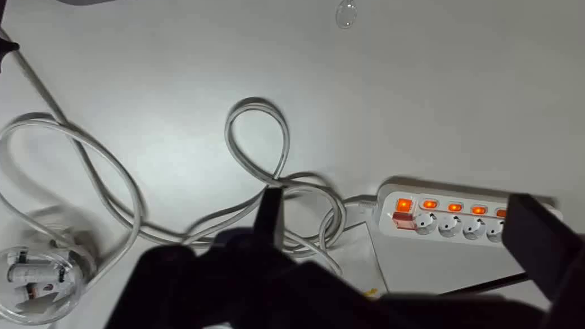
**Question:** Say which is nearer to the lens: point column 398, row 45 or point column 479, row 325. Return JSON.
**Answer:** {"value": "point column 479, row 325"}

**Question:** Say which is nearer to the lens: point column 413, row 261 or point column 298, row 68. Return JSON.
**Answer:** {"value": "point column 298, row 68"}

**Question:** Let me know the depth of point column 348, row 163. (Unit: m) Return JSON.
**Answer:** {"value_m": 0.626}

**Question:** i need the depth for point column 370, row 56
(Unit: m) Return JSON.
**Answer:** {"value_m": 0.576}

